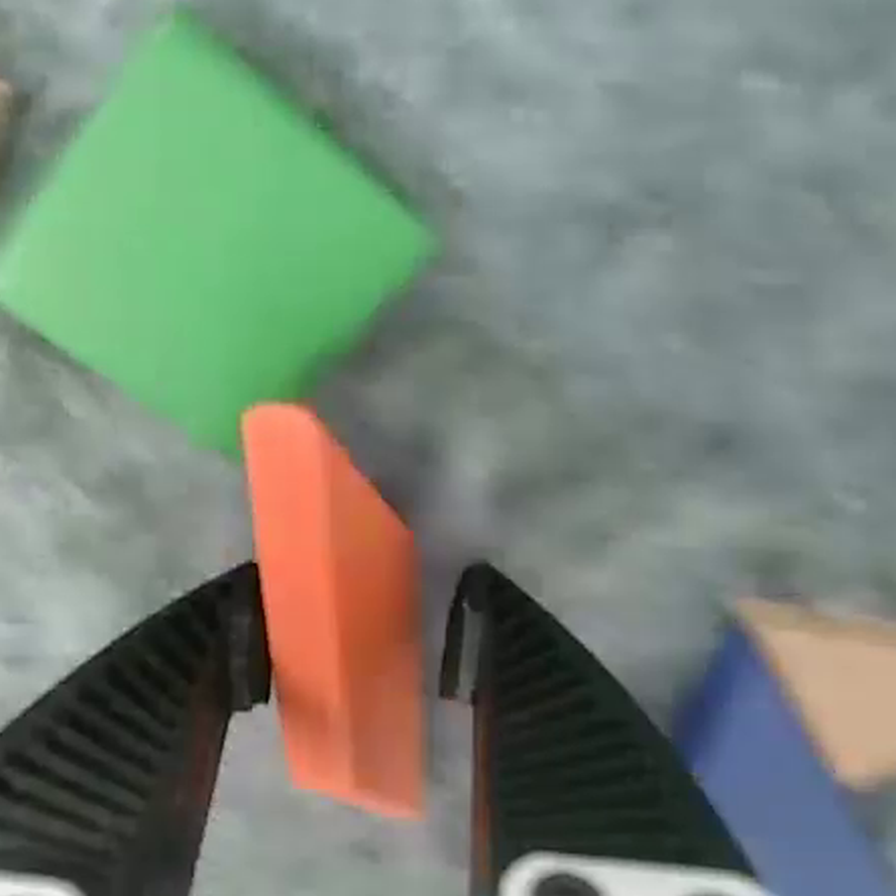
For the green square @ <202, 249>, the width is 34 mm.
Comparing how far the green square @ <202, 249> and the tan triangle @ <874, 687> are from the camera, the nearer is the green square.
